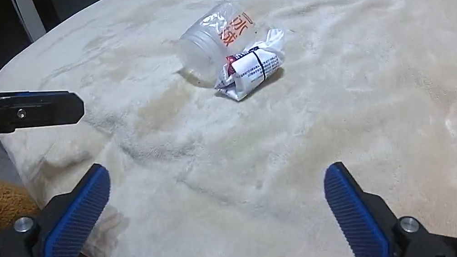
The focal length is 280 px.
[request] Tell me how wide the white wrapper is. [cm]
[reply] 3.7 centimetres.
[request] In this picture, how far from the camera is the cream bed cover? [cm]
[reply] 25.1 centimetres.
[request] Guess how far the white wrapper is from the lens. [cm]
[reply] 27.1 centimetres.
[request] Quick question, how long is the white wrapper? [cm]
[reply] 8.7 centimetres.
